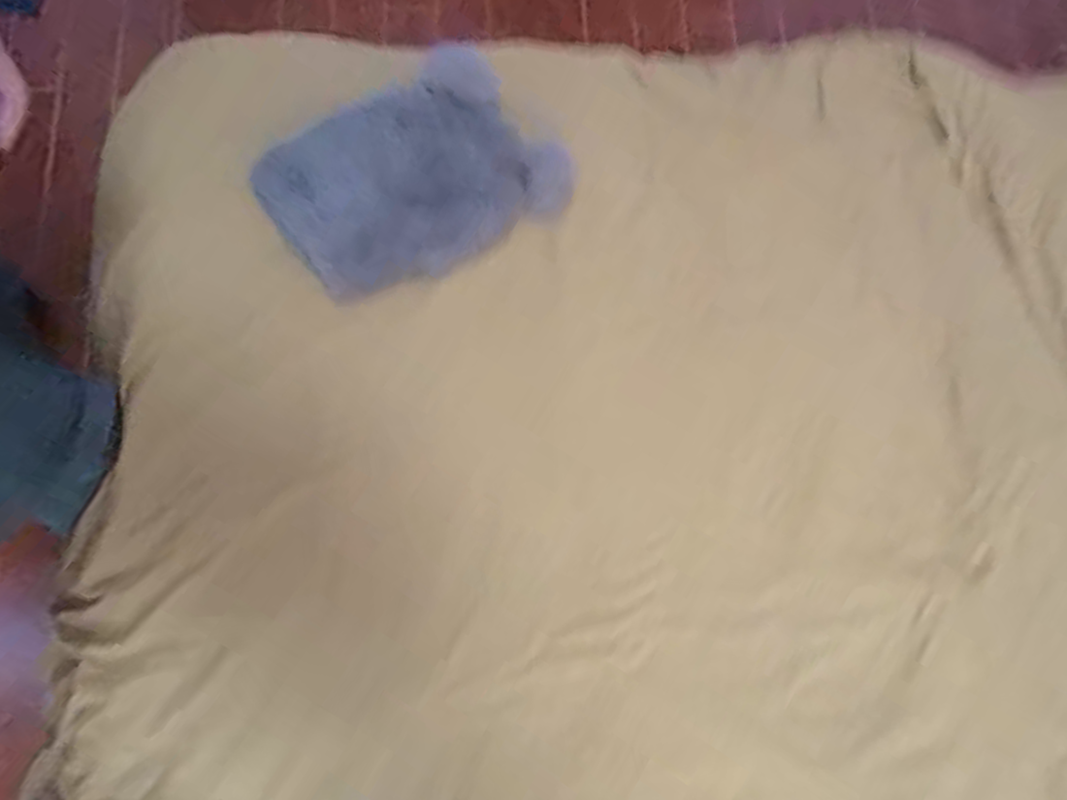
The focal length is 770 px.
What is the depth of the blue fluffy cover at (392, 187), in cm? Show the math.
Edge pixels: (325, 289), (562, 145)
True size ≈ 29.8 cm
Size in pixels = √((562 − 325)² + (289 − 145)²) = 277 px
Distance = focal length × true size / size in pixels = 770 × 29.8 / 277 = 82.8 cm
